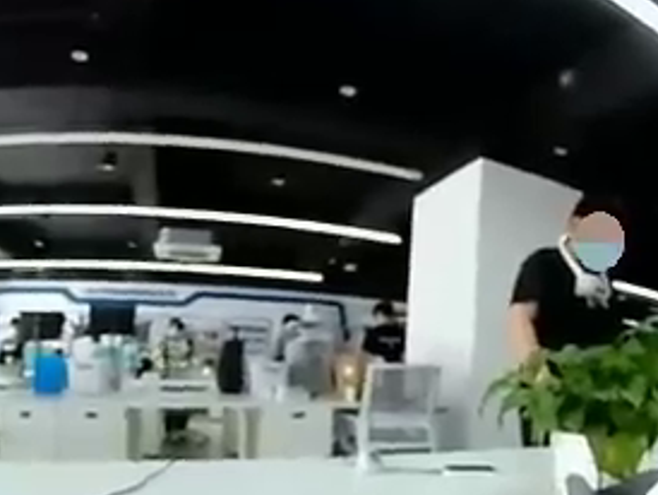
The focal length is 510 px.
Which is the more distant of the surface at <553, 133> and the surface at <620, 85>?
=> surface at <553, 133>
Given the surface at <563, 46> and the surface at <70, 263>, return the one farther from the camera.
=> surface at <70, 263>
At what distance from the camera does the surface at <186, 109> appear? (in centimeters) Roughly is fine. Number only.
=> 312
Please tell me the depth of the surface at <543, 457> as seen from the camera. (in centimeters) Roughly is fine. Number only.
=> 111
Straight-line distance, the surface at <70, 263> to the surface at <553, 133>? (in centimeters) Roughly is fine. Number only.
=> 468
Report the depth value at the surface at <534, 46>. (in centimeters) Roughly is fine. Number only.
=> 236
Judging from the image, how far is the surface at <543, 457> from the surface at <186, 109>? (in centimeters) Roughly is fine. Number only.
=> 288
